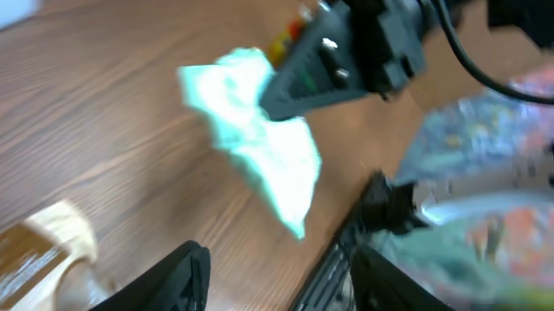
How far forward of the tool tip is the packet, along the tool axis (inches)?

3.1

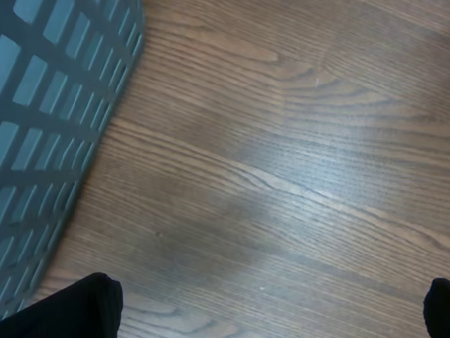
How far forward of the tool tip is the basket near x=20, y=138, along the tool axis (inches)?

3.8

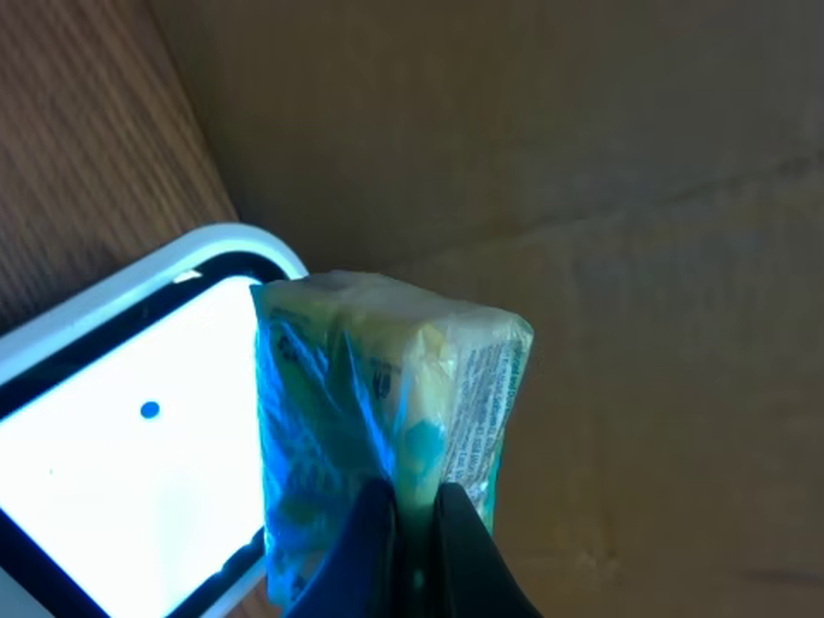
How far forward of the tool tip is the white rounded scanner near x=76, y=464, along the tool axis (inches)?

0.9

